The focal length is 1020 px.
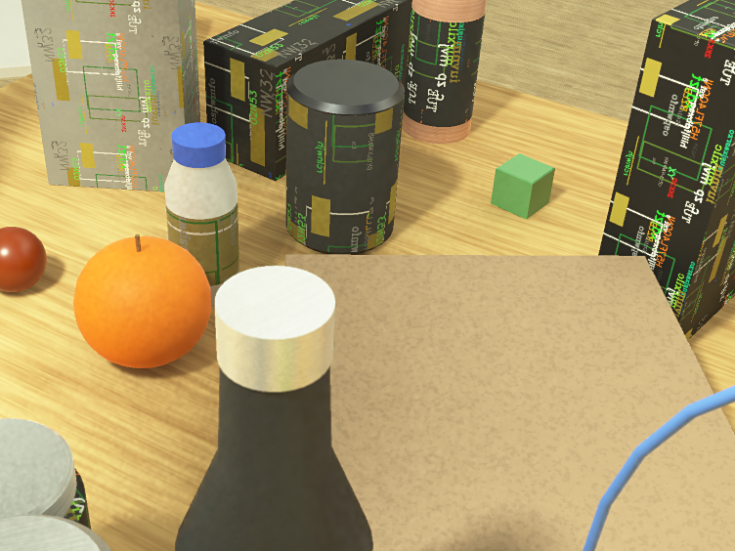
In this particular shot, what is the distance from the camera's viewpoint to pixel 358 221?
657mm

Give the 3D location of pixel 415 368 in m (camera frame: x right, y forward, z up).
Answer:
(0.023, 0.492, -0.045)

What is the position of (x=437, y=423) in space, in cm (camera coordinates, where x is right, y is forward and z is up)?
(3.2, 46.2, -6.7)

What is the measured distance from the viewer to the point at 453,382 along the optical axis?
48.5 centimetres

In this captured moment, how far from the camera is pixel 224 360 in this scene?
0.26 meters

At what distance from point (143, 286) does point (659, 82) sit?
0.29 metres

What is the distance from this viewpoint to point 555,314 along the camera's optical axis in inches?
20.97

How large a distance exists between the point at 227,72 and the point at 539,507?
41.9 cm

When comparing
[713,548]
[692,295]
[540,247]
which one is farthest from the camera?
[540,247]

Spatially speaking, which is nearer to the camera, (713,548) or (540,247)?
(713,548)

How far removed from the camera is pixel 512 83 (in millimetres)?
2869

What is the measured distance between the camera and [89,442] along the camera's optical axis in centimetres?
52.8

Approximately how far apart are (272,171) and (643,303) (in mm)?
308

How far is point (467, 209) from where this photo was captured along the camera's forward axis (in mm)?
730

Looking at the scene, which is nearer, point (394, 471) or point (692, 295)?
point (394, 471)

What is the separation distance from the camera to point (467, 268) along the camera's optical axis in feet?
1.84

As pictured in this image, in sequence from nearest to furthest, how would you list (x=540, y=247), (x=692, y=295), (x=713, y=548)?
(x=713, y=548) → (x=692, y=295) → (x=540, y=247)

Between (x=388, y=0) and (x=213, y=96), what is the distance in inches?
6.55

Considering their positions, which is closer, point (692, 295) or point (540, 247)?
point (692, 295)

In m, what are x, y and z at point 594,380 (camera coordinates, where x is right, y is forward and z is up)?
(0.110, 0.492, -0.051)

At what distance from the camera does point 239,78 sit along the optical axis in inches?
28.26

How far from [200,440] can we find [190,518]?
0.783 feet

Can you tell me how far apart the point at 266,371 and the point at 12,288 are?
1.335 ft
